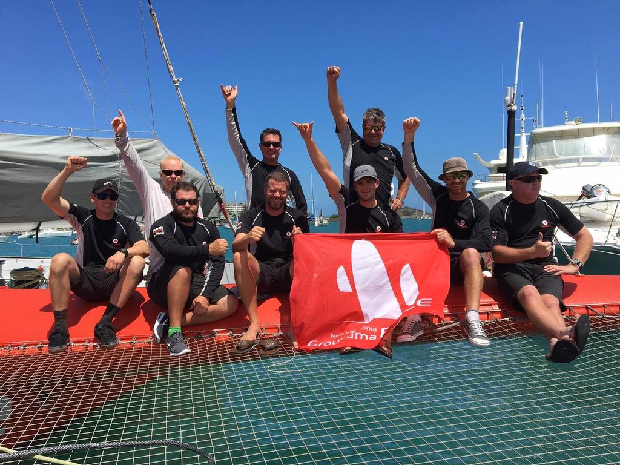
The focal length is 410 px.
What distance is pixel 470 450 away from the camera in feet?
9.87

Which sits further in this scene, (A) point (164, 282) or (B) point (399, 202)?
(B) point (399, 202)

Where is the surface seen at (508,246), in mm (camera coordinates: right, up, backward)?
(2250, -154, -4688)

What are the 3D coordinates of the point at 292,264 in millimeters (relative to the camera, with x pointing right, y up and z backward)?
(-190, -356, -4555)

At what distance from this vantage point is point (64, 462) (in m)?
2.25

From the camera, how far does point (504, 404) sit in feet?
11.5

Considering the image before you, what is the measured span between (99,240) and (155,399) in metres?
2.04

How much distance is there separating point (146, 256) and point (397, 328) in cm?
287

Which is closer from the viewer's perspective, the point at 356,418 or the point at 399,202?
the point at 356,418

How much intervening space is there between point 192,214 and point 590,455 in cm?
396

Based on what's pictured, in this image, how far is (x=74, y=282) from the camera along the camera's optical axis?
14.5ft

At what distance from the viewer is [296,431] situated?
3361mm

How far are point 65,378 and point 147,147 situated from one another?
18.3 ft

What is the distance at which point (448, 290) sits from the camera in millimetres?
4719

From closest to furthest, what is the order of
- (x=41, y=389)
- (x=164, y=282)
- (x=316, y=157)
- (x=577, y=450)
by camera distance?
1. (x=577, y=450)
2. (x=41, y=389)
3. (x=164, y=282)
4. (x=316, y=157)

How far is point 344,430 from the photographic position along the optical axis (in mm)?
3316

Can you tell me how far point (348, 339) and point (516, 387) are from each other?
60.9 inches

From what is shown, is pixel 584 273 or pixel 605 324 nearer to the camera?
pixel 605 324

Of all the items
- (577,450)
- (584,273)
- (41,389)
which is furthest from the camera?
(584,273)

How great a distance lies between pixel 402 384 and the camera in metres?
3.76

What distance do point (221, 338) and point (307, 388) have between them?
1.12 m

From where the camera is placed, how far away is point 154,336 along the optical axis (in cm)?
433

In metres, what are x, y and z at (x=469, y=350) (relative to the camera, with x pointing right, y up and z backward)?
(1.62, -1.19, -4.20)
